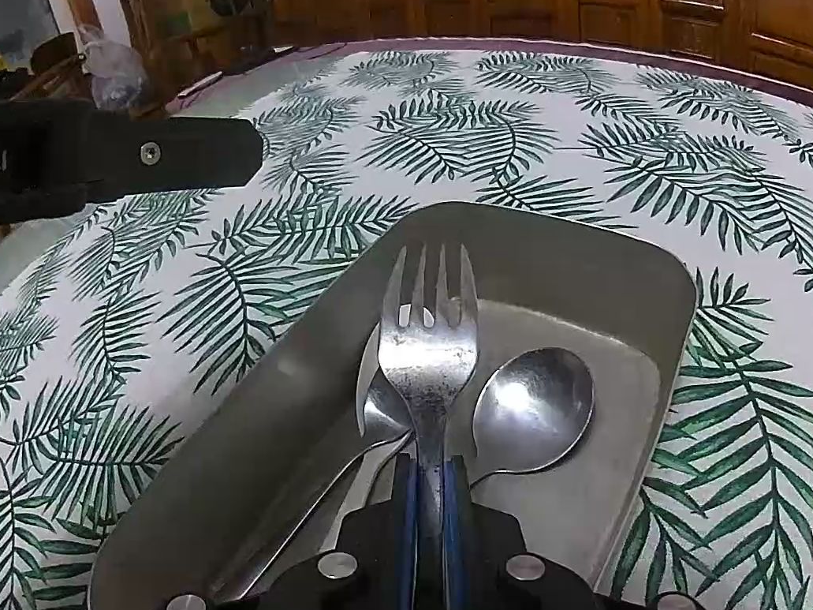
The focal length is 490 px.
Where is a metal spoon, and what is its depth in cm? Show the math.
Location: (535, 408)
Endpoints: (533, 350), (533, 471)
Span in pixels = 471 - 350 = 121 px
Real span ≈ 4.5 cm
Distance from the camera = focal length * real span / span in pixels = 490 * 4.5 / 121 = 18.2 cm
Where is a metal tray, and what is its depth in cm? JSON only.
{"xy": [661, 301], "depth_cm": 17.0}
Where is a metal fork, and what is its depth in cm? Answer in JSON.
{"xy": [429, 349], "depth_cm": 12.8}
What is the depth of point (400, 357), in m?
0.127
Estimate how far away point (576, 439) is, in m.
0.167
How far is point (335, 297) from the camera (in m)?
0.179
